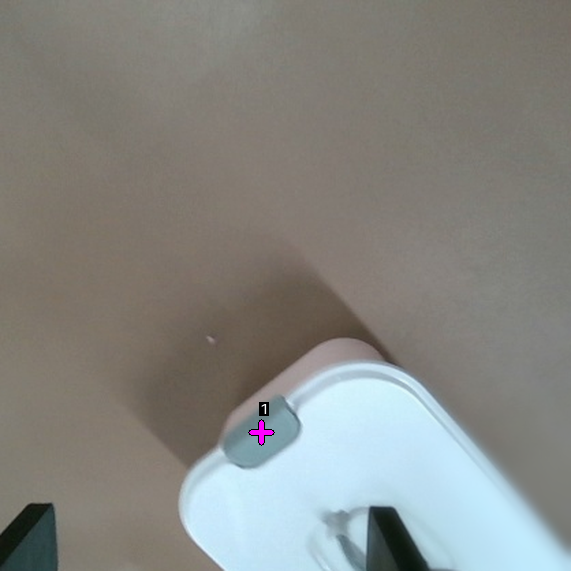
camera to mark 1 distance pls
41.0cm.

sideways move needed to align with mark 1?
2.3cm to the right.

